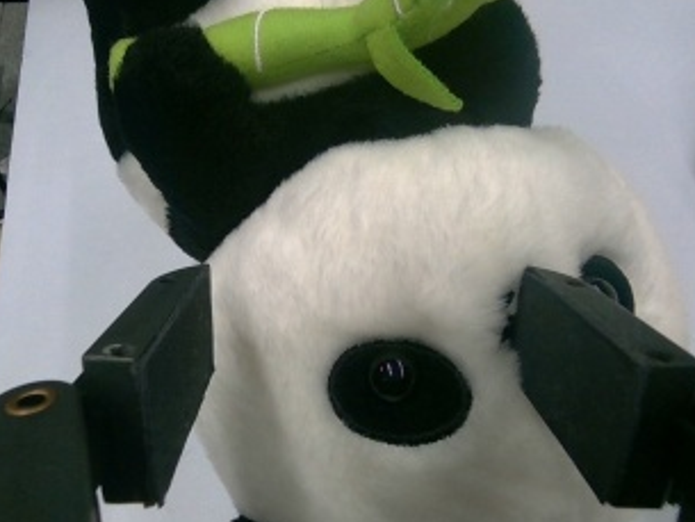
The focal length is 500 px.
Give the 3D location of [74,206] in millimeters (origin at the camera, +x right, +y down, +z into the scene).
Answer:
(-135, -27, 234)

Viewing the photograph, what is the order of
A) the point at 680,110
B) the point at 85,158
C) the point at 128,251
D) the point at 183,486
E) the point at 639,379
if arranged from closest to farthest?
the point at 639,379 → the point at 183,486 → the point at 128,251 → the point at 85,158 → the point at 680,110

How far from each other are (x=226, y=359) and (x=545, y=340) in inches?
2.82

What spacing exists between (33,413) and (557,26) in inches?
13.53

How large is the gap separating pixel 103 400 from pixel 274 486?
0.069 metres

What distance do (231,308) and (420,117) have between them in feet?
0.223

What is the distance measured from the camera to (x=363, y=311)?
0.352 ft

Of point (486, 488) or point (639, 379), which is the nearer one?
point (639, 379)

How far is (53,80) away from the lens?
27.8 centimetres

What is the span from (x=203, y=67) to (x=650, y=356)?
112 mm

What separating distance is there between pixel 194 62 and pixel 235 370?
77mm

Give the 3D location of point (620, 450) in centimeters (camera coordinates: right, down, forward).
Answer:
(3.6, 2.5, 6.8)

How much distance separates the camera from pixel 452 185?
0.108 metres

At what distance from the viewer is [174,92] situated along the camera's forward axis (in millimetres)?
122

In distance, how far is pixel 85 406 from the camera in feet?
0.202

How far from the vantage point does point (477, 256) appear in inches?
3.79

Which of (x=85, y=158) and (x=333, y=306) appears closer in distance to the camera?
(x=333, y=306)

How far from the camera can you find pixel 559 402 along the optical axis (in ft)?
0.267

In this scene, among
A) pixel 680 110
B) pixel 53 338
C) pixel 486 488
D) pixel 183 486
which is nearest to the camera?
pixel 486 488

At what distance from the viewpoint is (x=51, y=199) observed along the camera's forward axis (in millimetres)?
236

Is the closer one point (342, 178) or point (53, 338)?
point (342, 178)

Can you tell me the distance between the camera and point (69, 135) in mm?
257

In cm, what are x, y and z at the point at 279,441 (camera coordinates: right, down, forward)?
(-1.6, 4.2, 11.5)
